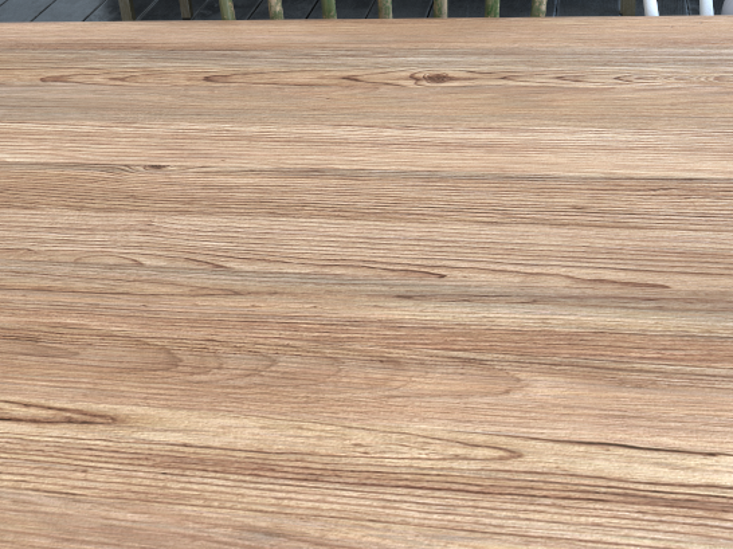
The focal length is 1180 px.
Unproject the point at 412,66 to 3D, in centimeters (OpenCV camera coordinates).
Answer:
(5, -21, 118)

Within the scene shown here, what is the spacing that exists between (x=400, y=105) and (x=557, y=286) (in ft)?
1.08

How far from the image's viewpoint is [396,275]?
0.87 metres

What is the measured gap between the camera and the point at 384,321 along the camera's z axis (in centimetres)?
83

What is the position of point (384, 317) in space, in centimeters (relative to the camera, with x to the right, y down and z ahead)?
(1, 3, 83)

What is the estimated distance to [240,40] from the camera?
1276 millimetres

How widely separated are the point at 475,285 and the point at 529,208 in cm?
11

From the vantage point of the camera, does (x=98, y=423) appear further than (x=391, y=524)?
Yes

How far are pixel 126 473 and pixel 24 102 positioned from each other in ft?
1.94

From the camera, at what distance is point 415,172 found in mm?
1001

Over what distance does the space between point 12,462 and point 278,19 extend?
30.0 inches

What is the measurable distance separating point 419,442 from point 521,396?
0.07 metres

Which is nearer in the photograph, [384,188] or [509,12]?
[384,188]

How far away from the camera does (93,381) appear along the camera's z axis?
788 millimetres

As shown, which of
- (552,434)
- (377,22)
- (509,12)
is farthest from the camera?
(509,12)

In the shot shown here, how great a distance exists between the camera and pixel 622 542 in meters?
0.64

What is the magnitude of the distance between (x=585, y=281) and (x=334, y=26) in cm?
55

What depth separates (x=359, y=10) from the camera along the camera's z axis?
3.35 meters

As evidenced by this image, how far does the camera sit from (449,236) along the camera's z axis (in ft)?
2.99

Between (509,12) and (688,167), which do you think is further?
(509,12)

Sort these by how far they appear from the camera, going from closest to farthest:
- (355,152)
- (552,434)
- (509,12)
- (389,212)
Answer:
(552,434) < (389,212) < (355,152) < (509,12)

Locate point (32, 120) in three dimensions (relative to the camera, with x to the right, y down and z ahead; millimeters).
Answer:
(-331, -152, 1148)

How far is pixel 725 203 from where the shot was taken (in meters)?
0.92
